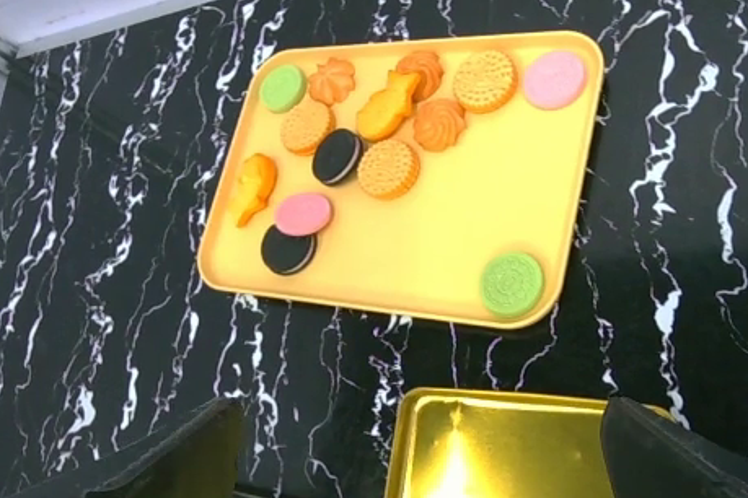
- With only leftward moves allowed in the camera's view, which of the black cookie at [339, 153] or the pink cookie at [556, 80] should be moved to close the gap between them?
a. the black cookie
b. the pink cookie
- b.
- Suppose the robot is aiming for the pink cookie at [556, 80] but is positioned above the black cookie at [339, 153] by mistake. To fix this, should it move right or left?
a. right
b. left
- a.
